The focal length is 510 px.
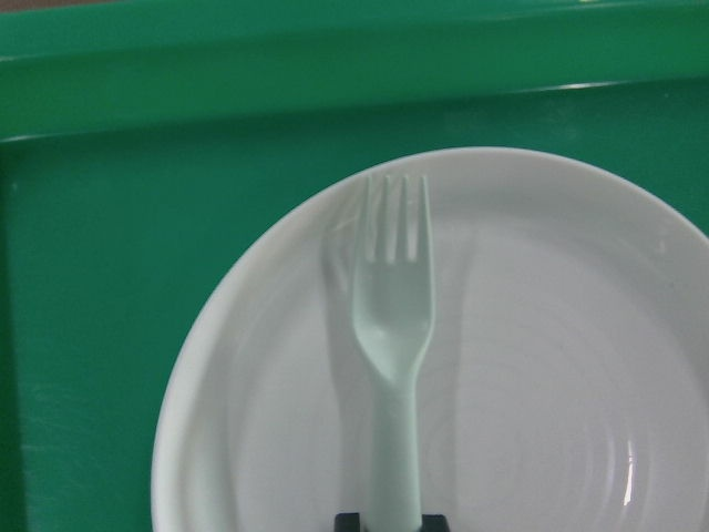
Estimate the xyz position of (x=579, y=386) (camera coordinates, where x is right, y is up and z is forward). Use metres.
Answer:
(0.068, -0.035, 0.155)

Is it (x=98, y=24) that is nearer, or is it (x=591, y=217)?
(x=98, y=24)

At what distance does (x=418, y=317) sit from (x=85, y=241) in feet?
0.35

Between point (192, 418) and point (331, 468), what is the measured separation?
0.04 meters

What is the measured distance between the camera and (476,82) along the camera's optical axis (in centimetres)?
16.3

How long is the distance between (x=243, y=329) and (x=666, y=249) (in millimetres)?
127

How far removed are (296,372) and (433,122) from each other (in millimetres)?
90

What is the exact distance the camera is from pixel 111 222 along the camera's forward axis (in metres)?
0.16

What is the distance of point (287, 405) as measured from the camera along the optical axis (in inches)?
5.97

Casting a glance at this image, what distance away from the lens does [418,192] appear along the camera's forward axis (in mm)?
156

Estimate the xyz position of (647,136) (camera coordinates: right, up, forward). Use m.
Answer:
(0.096, 0.043, 0.168)

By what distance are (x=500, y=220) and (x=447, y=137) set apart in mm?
32

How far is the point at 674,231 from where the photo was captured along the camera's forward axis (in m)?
0.15

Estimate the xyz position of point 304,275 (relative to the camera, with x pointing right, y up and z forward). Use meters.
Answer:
(-0.015, -0.002, 0.155)

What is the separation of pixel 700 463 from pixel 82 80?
210mm

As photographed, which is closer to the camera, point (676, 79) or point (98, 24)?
point (98, 24)

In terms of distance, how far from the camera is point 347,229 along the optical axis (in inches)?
6.18

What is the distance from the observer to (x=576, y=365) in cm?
15.5

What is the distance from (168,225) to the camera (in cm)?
16.2

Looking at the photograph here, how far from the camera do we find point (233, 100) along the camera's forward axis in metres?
0.16

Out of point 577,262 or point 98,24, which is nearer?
point 98,24
